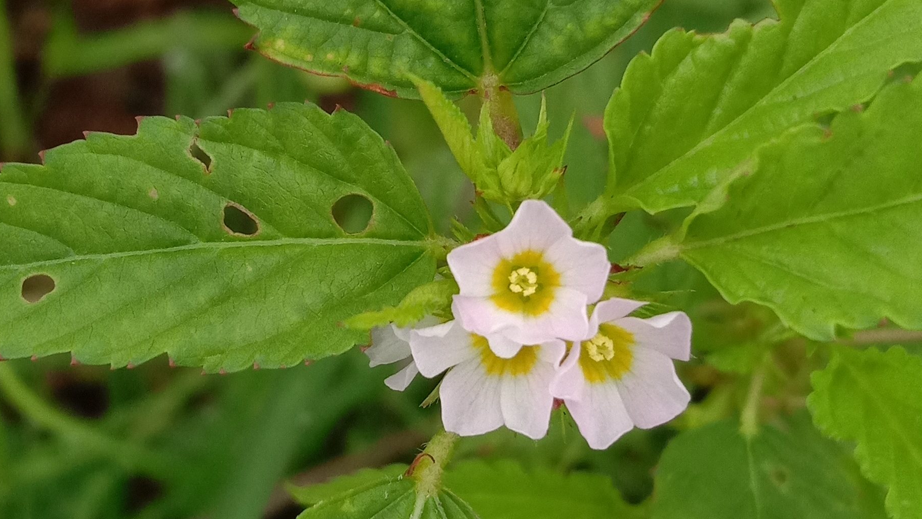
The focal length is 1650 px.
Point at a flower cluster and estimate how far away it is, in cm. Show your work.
Location: (540, 339)
Opposite edges: (377, 329), (689, 356)
Size in the image = √((689 − 377)² + (356 − 329)²) = 313 px
True size ≈ 2.2 cm
Depth = focal length × true size ÷ size in the image = 1650 × 2.2 ÷ 313 = 11.6 cm
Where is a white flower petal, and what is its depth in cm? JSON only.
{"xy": [652, 390], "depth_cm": 11.8}
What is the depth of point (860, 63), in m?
0.114
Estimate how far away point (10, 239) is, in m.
0.115
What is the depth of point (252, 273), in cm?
11.8
